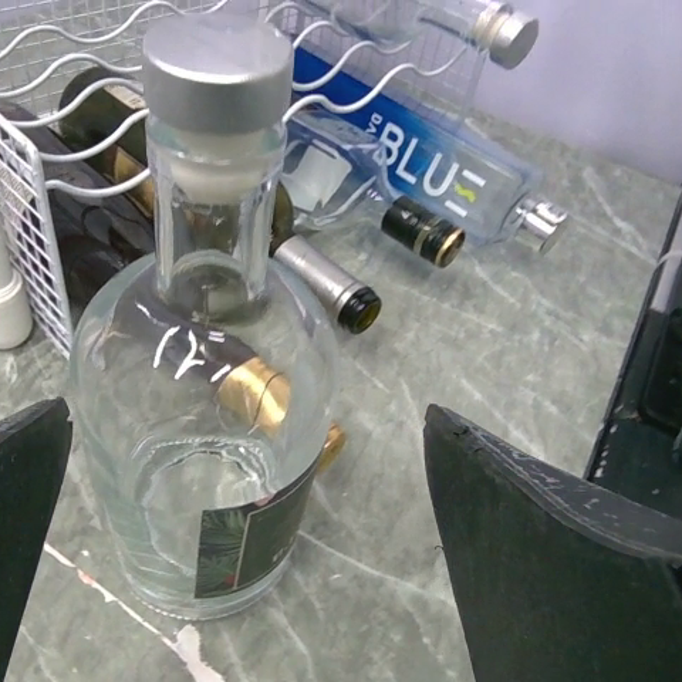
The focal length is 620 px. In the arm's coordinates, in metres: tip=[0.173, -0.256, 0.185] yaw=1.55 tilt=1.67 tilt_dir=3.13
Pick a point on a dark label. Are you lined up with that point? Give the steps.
Dark label: pixel (247, 533)
Spot straight below the gripper: (215, 655)
Gap right in the image ≈ 0.007 m
Gap up in the image ≈ 0.010 m
Image right, in the arm's axes = (cos(yaw), sin(yaw)) = (cos(1.55), sin(1.55)) = (0.021, 1.000)
Image up, in the arm's axes = (-sin(yaw), cos(yaw)) = (-1.000, 0.021)
Move = gap right × image right + gap up × image up = 0.007 × (0.021, 1.000) + 0.010 × (-1.000, 0.021) = (-0.010, 0.007) m
Goal = tip + move = (0.173, -0.256) + (-0.010, 0.007) = (0.163, -0.249) m
Length of the move = √((-0.010)² + 0.007²) = 0.012 m
Lined up (within 0.02 m)? 0.012 < 0.02, so yes
